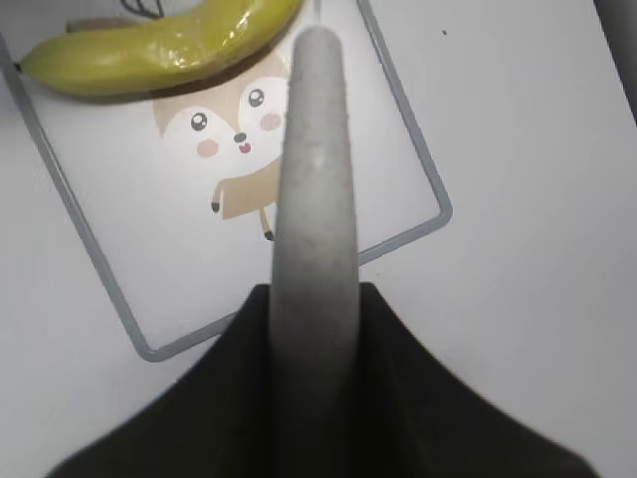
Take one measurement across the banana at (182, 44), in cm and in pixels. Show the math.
Physical span: about 14.9 cm
Endpoints: (35, 79), (288, 20)
Span in the image = sqrt((288 - 35)^2 + (79 - 20)^2) = 260 px
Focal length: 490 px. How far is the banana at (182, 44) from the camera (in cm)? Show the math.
Depth = focal length * physical span / span in the image = 490 * 14.9 / 260 = 28.1 cm
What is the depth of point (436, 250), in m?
0.330
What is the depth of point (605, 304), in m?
0.340
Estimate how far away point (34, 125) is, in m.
0.304
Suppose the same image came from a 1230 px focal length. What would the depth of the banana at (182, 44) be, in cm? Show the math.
Depth = focal length * physical span / span in the image = 1230 * 14.9 / 260 = 70.5 cm
